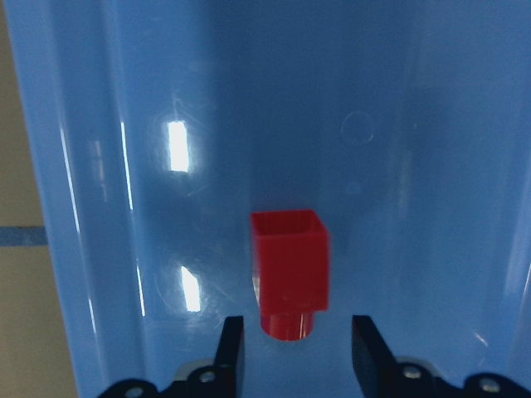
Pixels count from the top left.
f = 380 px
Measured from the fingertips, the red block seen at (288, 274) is 2.7 cm away.
